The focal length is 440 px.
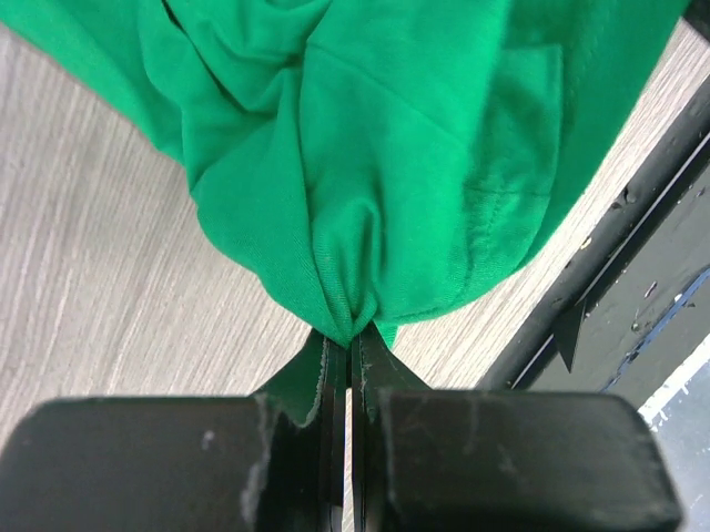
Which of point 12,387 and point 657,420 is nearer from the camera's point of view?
point 12,387

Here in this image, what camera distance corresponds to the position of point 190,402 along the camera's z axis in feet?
0.112

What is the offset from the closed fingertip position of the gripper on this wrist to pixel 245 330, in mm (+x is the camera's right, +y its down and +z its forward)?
(-62, 19, 110)

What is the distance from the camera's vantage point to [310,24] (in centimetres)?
17.1

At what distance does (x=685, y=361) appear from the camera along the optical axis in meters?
0.334

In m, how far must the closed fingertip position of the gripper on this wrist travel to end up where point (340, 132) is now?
0.070

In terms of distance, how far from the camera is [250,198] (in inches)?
6.60

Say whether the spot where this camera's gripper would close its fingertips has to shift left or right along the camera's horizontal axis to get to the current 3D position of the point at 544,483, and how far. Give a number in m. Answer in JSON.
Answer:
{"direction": "right", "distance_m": 0.017}

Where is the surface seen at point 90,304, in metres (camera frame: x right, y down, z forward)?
(-0.145, 0.019, 0.235)

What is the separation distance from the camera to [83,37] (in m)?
0.176

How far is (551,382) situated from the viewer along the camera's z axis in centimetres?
32.3

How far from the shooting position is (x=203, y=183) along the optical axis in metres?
0.178

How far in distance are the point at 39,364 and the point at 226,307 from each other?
0.361 ft

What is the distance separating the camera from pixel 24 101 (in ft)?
0.627

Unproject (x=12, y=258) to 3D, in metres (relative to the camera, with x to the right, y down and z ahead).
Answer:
(-0.174, -0.005, 0.218)

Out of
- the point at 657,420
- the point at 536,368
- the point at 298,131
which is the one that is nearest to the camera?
the point at 298,131

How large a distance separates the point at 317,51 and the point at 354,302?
10.0 centimetres

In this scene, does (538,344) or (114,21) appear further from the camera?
(538,344)

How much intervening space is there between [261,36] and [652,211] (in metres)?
0.269

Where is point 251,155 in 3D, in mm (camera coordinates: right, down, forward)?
(-42, -45, 174)

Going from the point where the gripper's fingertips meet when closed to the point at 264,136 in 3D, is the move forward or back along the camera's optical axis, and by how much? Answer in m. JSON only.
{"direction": "forward", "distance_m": 0.026}

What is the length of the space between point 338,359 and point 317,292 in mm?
33

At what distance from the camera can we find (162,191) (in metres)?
0.217

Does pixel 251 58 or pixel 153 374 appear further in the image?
pixel 153 374

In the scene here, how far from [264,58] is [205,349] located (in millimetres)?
166

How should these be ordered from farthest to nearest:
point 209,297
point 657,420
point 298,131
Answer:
point 657,420 > point 209,297 > point 298,131

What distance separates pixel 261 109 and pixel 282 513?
171 millimetres
